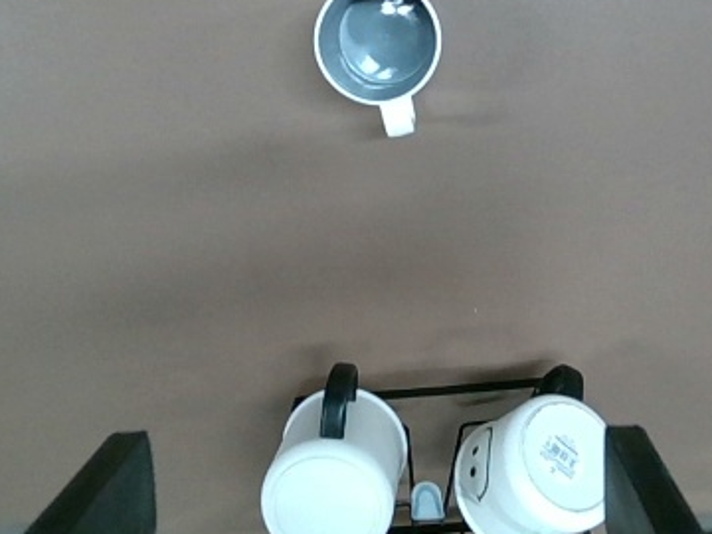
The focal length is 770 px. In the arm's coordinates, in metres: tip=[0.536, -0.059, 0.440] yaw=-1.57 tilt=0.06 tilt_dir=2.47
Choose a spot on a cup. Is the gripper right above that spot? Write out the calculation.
Cup: pixel (331, 485)
Where the gripper would land: (431, 149)
Offset right in the picture: about -0.061 m
Offset up in the picture: about -0.193 m
Picture right, in the arm's axes = (cos(yaw), sin(yaw)) = (cos(-1.57), sin(-1.57)) = (0.001, -1.000)
Picture up, in the arm's axes = (-sin(yaw), cos(yaw)) = (1.000, 0.001)
Move = offset right * picture right + offset up * picture up = -0.061 * (0.001, -1.000) + (-0.193) * (1.000, 0.001) = (-0.193, 0.061) m
Goal = tip + move = (0.536, -0.059) + (-0.193, 0.061) = (0.343, 0.002) m
Length of the move = sqrt((-0.193)^2 + 0.061^2) = 0.202 m
Lined up (within 0.02 m)? 0.202 >= 0.02, so no
